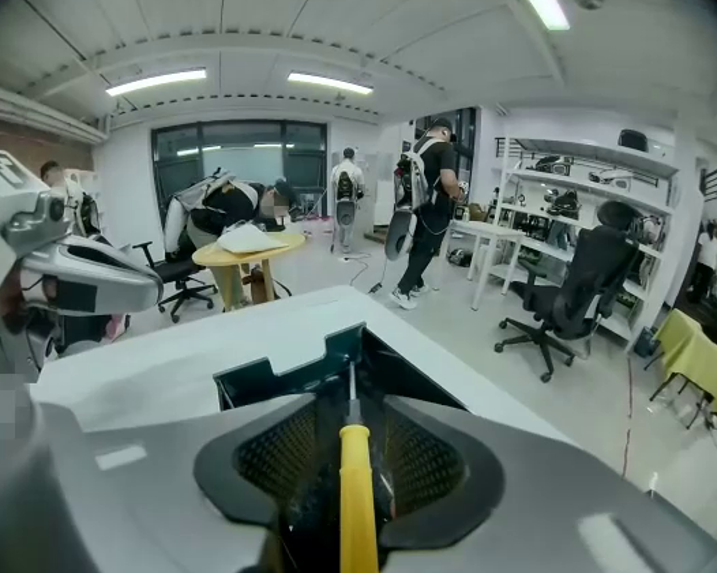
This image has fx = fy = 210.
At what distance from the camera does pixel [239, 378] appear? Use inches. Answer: approx. 5.0 in
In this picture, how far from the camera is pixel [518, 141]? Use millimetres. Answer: approx. 1863 mm
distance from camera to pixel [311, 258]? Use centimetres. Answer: approx. 318.0 cm
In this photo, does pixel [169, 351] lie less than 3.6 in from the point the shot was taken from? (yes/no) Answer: no
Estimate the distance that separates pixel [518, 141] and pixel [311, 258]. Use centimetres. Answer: approx. 327.6 cm
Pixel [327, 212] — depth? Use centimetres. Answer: approx. 483.0 cm
